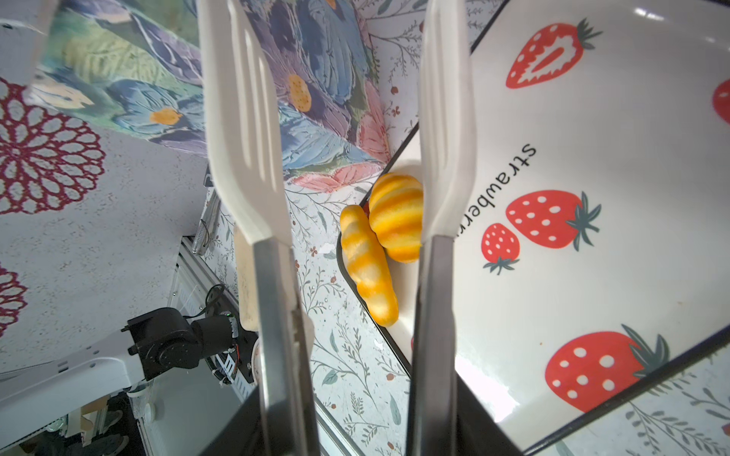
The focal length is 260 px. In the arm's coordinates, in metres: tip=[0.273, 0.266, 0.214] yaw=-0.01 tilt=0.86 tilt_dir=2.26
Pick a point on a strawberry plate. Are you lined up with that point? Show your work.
Strawberry plate: at (591, 244)
Spot straight below the gripper: (359, 367)
Error right in the image ≈ 0.088 m
Error up in the image ≈ 0.049 m
Image right, in the arm's axes = (cos(yaw), sin(yaw)) = (cos(-0.01), sin(-0.01)) = (1.000, -0.010)
Image up, in the arm's axes = (-sin(yaw), cos(yaw)) = (0.010, 1.000)
Move = error right · image right + error up · image up = 0.088 · (1.000, -0.010) + 0.049 · (0.010, 1.000) = (0.088, 0.048) m
Target = tip + move = (0.273, 0.266) + (0.088, 0.048) = (0.361, 0.314) m
Length of the move = √(0.088² + 0.048²) = 0.100 m
Lined up (within 0.02 m)? 0.100 ≥ 0.02, so no
